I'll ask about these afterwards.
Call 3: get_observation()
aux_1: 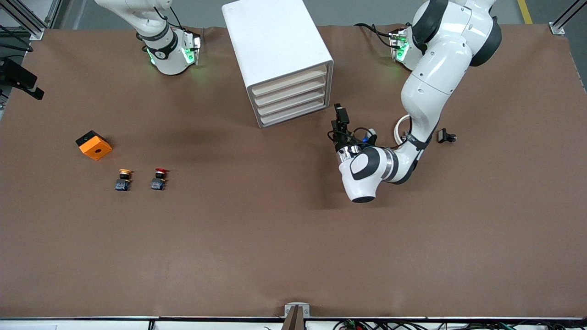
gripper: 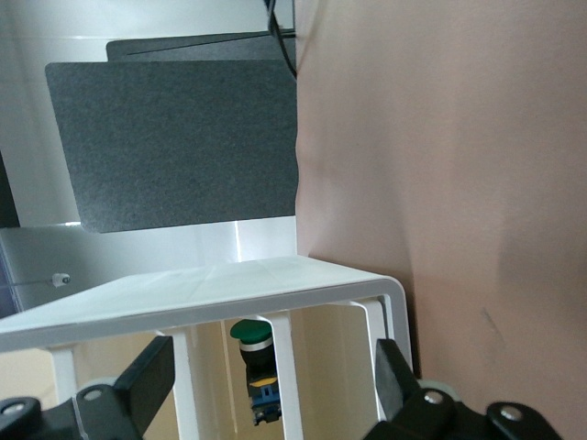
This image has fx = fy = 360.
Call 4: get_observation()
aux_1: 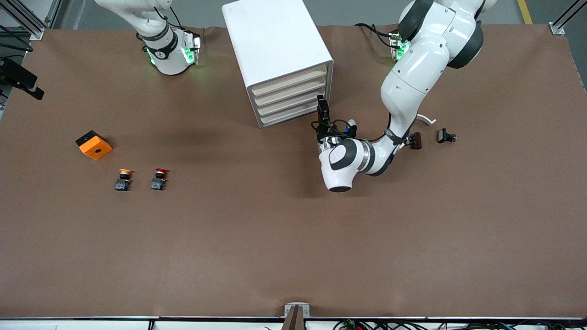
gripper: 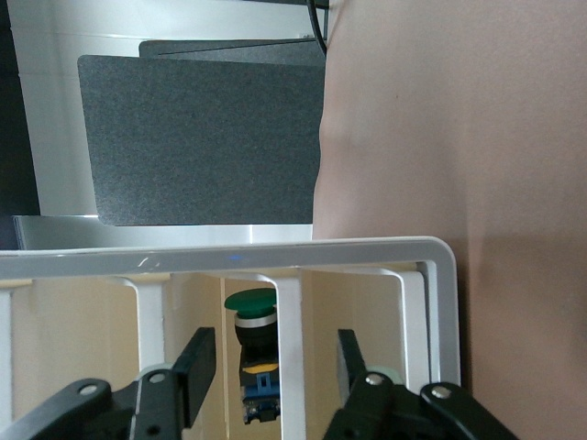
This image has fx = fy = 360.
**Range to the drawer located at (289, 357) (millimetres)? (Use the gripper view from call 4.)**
~177 mm

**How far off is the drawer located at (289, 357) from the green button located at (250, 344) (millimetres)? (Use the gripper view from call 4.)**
~48 mm

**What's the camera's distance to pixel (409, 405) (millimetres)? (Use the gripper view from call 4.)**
~109 mm

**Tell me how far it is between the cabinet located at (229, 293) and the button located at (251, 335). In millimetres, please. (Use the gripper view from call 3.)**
~50 mm

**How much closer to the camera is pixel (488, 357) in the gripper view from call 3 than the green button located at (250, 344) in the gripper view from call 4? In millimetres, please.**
44 mm

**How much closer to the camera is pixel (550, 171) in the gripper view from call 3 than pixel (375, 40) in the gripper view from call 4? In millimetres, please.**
189 mm

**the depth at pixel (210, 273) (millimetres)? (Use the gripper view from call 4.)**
~173 mm

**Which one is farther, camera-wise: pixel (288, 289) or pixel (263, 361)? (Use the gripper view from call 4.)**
Pixel (263, 361)

